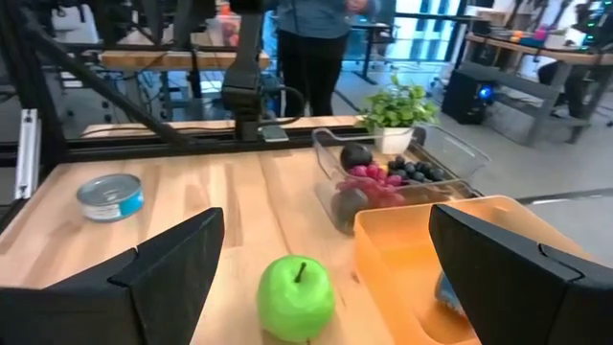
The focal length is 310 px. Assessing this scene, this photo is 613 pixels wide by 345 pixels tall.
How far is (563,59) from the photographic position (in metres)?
2.603

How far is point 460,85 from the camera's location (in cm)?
342.7

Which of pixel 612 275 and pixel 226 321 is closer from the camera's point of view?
pixel 612 275

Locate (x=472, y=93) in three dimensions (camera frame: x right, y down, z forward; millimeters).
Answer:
(1764, -806, 3256)

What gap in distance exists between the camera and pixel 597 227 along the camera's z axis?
1939 mm

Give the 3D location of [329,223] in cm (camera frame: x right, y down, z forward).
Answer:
(3.7, 8.3, 48.3)

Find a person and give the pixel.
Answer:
(311, 48)

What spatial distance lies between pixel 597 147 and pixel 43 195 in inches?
164.15

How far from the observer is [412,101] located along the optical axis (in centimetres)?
64.2

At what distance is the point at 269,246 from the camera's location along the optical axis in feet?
1.415

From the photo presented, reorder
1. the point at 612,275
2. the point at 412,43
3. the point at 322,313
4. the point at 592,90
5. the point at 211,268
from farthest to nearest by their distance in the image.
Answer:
1. the point at 412,43
2. the point at 592,90
3. the point at 322,313
4. the point at 211,268
5. the point at 612,275

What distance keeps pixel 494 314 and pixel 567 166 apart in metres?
3.373

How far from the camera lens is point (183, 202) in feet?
1.655

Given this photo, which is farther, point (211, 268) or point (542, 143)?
point (542, 143)

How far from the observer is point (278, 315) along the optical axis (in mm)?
284

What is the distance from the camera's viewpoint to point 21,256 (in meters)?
0.386

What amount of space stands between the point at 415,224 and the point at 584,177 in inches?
114.37

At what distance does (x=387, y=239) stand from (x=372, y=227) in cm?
3.7
